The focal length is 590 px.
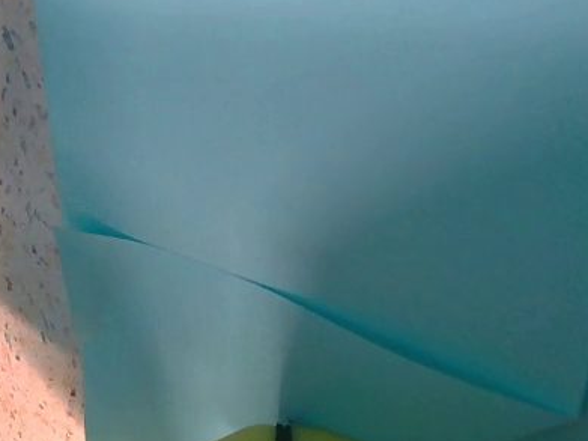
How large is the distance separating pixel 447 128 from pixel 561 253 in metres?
0.018

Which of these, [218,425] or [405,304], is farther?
[218,425]

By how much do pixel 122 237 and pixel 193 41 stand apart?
0.041 metres

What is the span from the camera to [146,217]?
0.339 feet

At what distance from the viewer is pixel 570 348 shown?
0.063 meters

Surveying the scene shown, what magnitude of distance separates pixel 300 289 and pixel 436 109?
33 millimetres

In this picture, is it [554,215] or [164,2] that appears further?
[164,2]

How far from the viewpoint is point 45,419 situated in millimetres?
151

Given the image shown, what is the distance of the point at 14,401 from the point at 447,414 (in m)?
0.134

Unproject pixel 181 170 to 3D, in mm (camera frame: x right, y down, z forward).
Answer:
(-18, -8, 95)

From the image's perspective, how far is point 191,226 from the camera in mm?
96

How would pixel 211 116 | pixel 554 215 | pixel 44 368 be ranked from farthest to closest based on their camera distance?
1. pixel 44 368
2. pixel 211 116
3. pixel 554 215

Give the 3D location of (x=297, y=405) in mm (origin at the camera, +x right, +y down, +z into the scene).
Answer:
(0, 29, 91)

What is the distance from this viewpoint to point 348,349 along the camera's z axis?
0.082 m

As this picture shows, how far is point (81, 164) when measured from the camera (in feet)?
0.369

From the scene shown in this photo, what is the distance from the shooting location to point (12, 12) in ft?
0.379

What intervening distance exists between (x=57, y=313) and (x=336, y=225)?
0.273 ft

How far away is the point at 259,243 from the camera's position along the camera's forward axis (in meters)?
0.088

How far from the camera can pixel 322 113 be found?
7.5 centimetres

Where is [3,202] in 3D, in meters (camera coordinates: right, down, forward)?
(-0.068, -0.004, 0.137)

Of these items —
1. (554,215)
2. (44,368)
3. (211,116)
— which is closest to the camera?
(554,215)

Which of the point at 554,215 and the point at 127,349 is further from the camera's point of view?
the point at 127,349

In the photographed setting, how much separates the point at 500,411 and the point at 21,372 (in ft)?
0.426
